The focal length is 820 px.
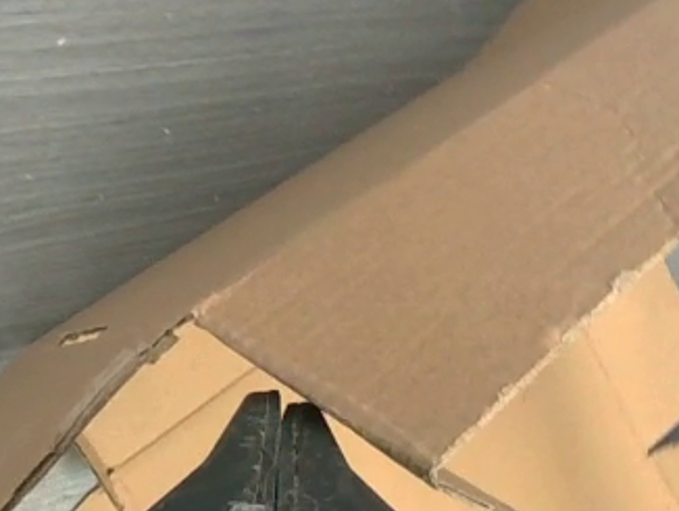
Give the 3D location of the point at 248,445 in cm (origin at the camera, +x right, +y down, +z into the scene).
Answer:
(-1.3, 2.7, 11.5)

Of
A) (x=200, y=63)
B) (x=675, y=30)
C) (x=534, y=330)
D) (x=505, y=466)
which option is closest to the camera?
(x=534, y=330)

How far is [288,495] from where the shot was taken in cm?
9.6

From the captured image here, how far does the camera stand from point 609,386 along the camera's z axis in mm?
450

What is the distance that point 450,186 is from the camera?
0.208 m

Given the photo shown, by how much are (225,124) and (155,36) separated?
0.047m

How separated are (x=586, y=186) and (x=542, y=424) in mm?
252

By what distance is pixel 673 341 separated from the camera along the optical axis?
1.569 ft

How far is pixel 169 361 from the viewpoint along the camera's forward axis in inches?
13.06

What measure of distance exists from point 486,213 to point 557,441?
0.877 ft

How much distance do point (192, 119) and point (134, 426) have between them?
0.432 ft

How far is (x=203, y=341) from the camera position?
0.341 metres

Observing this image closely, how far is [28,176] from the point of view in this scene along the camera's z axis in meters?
0.314

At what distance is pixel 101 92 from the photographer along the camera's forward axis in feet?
1.090

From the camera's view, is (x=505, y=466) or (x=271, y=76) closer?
(x=271, y=76)

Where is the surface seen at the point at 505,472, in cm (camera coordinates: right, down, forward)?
(8.3, 11.0, 41.2)

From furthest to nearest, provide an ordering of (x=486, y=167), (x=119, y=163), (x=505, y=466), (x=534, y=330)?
(x=505, y=466), (x=119, y=163), (x=486, y=167), (x=534, y=330)

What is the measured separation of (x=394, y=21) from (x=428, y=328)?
0.271m

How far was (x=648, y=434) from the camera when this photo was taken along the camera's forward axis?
463 mm

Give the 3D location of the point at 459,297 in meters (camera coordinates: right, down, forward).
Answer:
(0.026, 0.009, 0.178)

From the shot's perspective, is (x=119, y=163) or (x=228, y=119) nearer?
(x=119, y=163)

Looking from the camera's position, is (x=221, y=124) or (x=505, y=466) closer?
(x=221, y=124)
